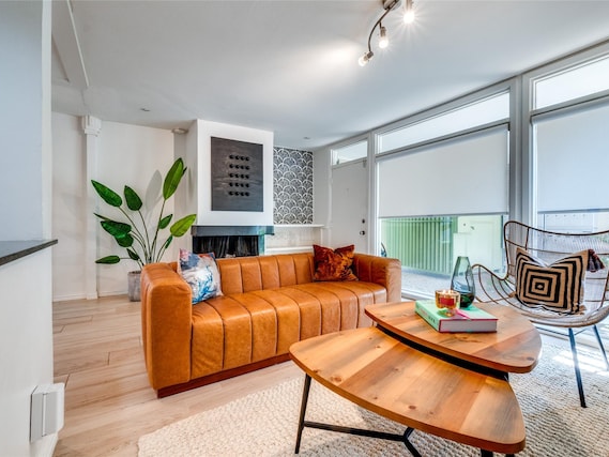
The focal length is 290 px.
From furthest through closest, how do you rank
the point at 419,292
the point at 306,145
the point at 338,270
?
the point at 306,145, the point at 419,292, the point at 338,270

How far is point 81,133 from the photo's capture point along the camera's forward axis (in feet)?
12.5

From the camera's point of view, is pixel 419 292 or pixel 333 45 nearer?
pixel 333 45

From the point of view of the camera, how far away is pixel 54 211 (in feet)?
12.2

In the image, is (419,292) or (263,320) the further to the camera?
(419,292)

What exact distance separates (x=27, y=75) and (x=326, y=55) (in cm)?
193

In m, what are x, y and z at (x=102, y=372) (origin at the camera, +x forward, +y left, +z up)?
(1.97, 1.34, -0.96)

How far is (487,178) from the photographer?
2.90 metres

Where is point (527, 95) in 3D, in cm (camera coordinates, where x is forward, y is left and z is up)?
(255, -205, 122)

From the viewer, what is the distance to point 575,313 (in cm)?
181

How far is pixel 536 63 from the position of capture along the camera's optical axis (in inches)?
94.5

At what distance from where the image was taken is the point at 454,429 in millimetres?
757

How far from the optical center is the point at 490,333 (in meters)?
1.30

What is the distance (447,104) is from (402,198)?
1.23 metres

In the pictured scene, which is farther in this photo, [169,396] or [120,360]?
[120,360]

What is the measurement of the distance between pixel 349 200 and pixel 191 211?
8.02ft

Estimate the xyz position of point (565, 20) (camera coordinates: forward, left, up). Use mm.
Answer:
(1879, -1780, 1414)

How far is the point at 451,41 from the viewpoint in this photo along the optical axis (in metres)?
2.13

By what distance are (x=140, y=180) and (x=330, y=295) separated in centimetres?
337

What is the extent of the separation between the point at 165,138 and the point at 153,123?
31 cm

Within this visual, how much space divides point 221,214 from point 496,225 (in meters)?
3.32

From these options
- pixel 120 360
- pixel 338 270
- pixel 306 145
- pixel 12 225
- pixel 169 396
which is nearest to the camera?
pixel 12 225

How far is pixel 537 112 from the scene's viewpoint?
248cm
